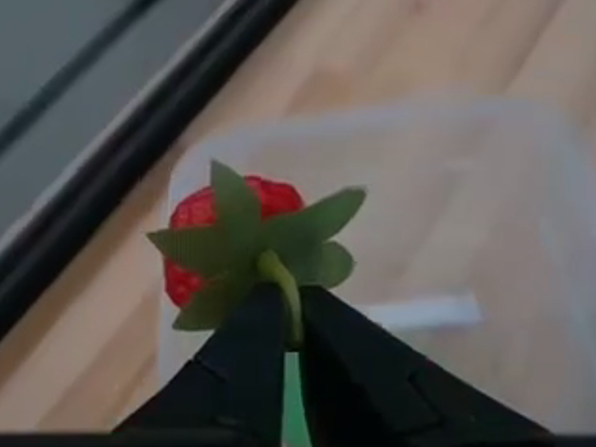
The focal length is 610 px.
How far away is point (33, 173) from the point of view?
141.2 centimetres

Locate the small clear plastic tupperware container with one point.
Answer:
[515, 228]

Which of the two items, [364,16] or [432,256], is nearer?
[432,256]

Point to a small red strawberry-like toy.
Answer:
(227,237)

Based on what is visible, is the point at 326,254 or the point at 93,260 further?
the point at 93,260

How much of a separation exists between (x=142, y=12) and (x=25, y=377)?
63.93 inches

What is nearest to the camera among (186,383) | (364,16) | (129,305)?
(186,383)

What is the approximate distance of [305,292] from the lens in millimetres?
103

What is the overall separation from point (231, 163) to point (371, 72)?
0.149 metres

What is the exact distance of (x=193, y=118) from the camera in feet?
1.038

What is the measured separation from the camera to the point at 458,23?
342 millimetres

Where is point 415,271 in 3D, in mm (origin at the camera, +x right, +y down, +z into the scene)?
(47, 20, 259)

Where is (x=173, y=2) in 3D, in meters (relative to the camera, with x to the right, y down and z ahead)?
(-0.356, -0.626, 1.702)

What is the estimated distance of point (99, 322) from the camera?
0.842ft

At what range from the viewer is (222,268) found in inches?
4.85

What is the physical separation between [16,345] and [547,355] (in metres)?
0.214

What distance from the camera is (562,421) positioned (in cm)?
22.3

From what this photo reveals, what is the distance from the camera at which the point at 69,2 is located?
174.6cm

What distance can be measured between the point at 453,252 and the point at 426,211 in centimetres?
2.2
